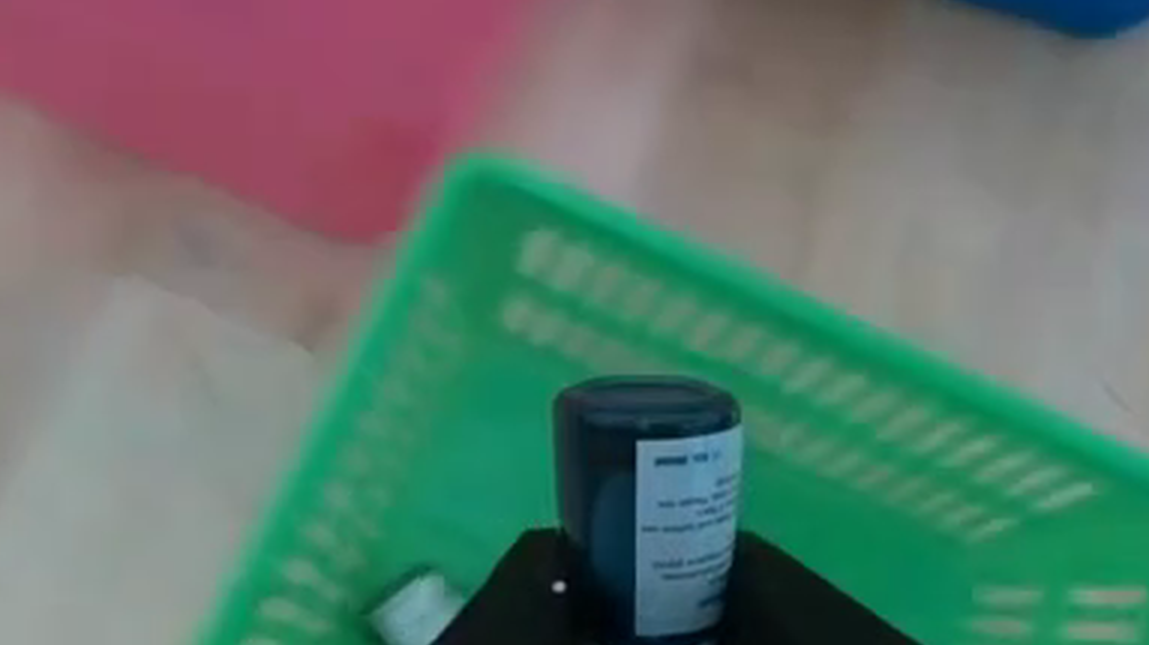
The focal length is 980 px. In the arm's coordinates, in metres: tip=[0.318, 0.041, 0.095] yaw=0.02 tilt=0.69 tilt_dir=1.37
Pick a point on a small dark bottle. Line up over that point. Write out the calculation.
Small dark bottle: pixel (646, 523)
Where the gripper would land: (638, 566)
Error right in the picture ≈ -0.004 m
Error up in the picture ≈ 0.001 m
Picture right, in the arm's axes = (cos(yaw), sin(yaw)) = (cos(0.02), sin(0.02)) = (1.000, 0.020)
Picture up, in the arm's axes = (-sin(yaw), cos(yaw)) = (-0.020, 1.000)
Move = error right × picture right + error up × picture up = -0.004 × (1.000, 0.020) + 0.001 × (-0.020, 1.000) = (-0.004, 0.001) m
New position = tip + move = (0.318, 0.041) + (-0.004, 0.001) = (0.314, 0.042) m
Length of the move = √((-0.004)² + 0.001²) = 0.004 m
Already lined up (within 0.02 m)? 0.004 < 0.02, so yes
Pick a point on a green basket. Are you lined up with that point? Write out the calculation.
Green basket: pixel (1021, 523)
Where the gripper would land: (638, 566)
Error right in the picture ≈ 0.102 m
Error up in the picture ≈ 0.021 m
Picture right, in the arm's axes = (cos(yaw), sin(yaw)) = (cos(0.02), sin(0.02)) = (1.000, 0.020)
Picture up, in the arm's axes = (-sin(yaw), cos(yaw)) = (-0.020, 1.000)
Move = error right × picture right + error up × picture up = 0.102 × (1.000, 0.020) + 0.021 × (-0.020, 1.000) = (0.102, 0.023) m
New position = tip + move = (0.318, 0.041) + (0.102, 0.023) = (0.420, 0.064) m
Length of the move = √(0.102² + 0.023²) = 0.105 m
Lined up (within 0.02 m)? 0.105 ≥ 0.02, so no
